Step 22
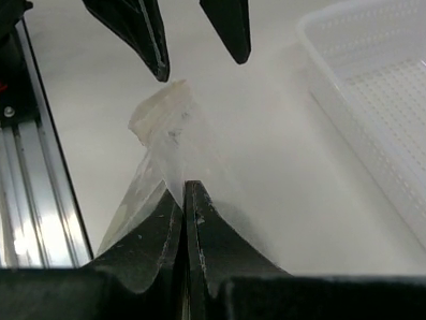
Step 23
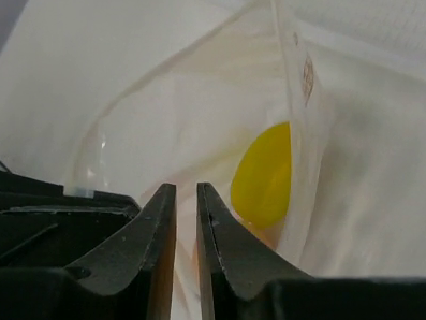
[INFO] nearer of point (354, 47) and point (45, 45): point (354, 47)
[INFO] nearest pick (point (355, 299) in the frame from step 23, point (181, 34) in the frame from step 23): point (355, 299) in the frame from step 23
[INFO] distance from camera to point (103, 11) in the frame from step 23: 58.4 cm
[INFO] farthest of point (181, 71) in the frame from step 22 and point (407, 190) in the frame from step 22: point (181, 71) in the frame from step 22
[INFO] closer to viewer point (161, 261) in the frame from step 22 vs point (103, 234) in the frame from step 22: point (161, 261) in the frame from step 22
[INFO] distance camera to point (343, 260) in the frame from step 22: 46.6 cm
